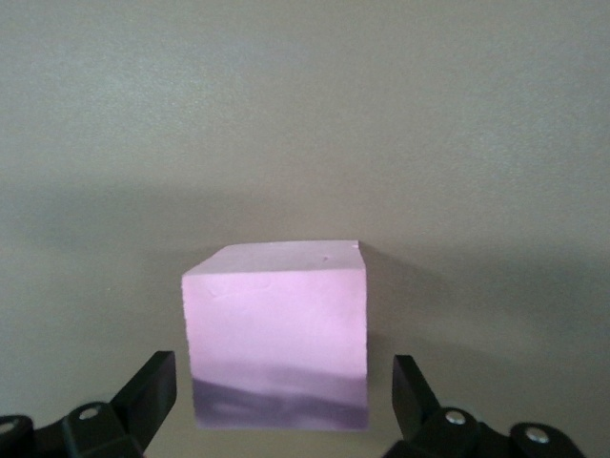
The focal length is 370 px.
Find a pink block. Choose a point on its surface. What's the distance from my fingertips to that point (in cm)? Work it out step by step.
Where the fingertips would meet: at (284, 372), depth ≈ 16.4 cm
Pink block: at (276, 310), depth ≈ 12.1 cm
Forward = object depth − fingertip depth = 12.1 − 16.4 = -4.3 cm
Right of the fingertips ≈ 0.0 cm
Down from the fingertips ≈ -3.7 cm
Total distance = √(forward² + right² + down²) = √((-4.3)² + 0.0² + (-3.7)²) = 5.7 cm
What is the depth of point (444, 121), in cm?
16.5
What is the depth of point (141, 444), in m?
0.12
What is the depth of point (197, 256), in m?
0.18
